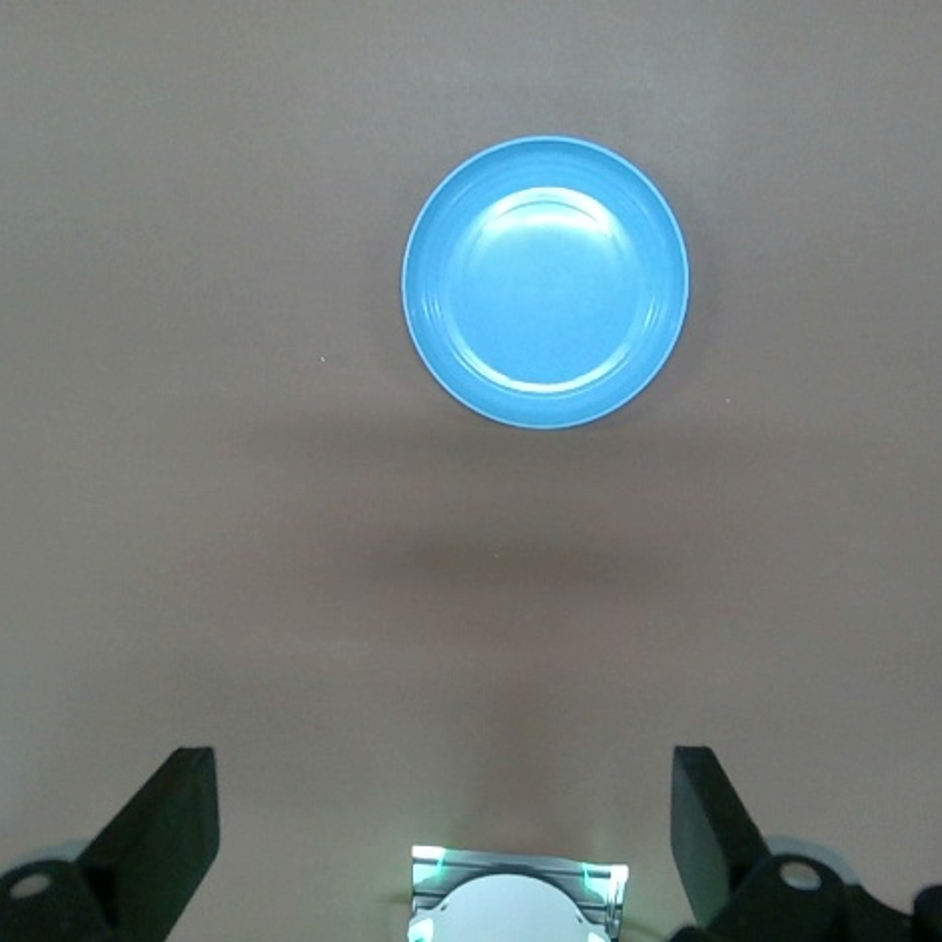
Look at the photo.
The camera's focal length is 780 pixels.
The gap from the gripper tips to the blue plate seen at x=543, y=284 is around 17 in.
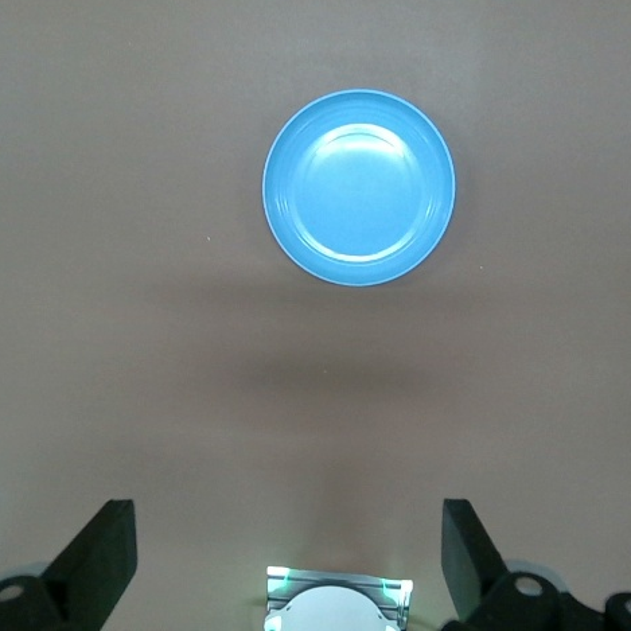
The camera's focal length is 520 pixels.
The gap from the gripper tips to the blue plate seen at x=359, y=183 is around 17 in.
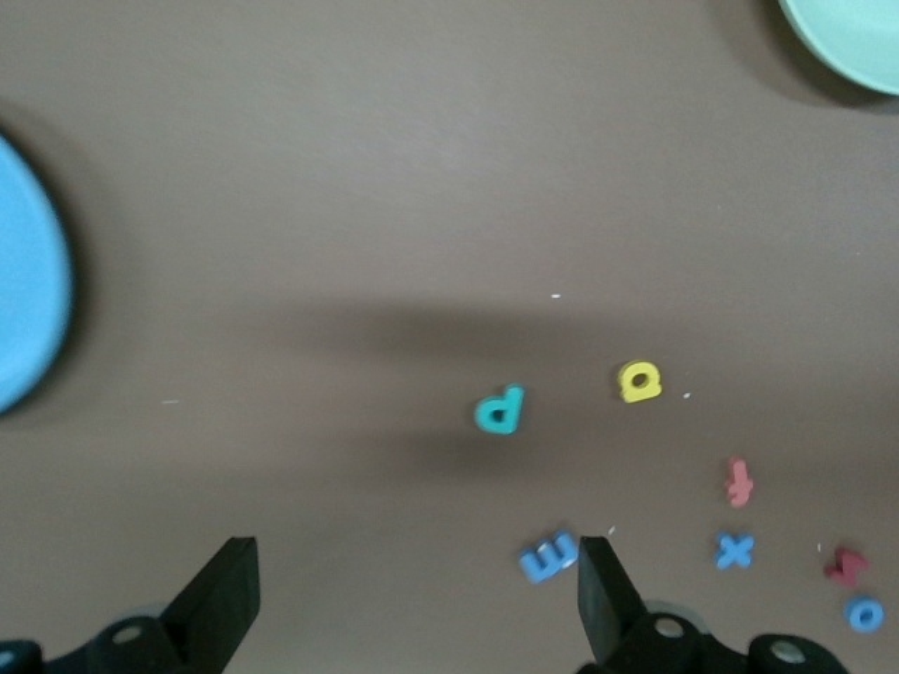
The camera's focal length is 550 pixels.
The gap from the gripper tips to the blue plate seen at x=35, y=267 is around 11 in.
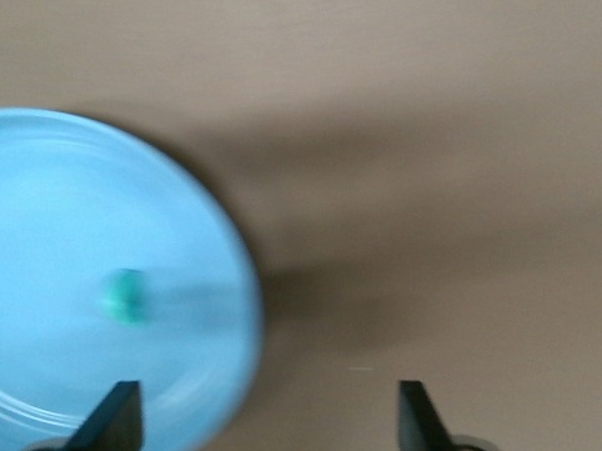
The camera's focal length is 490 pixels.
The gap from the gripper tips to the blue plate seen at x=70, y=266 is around 6 in.
